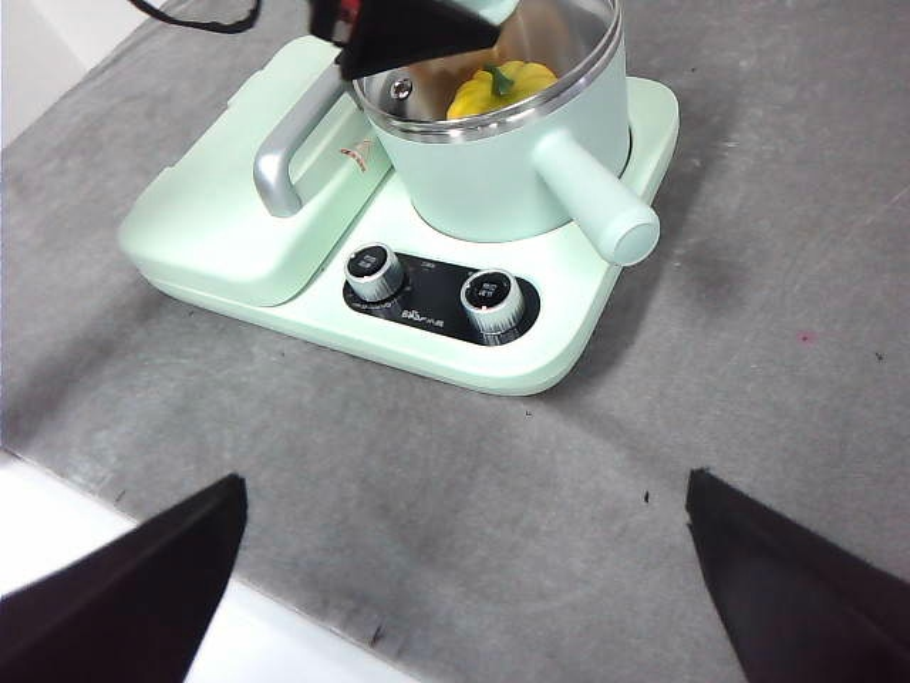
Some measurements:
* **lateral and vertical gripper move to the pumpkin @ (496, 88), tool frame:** Right 0.7 inches, up 2.9 inches.
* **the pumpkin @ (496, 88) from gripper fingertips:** 12.5 inches.
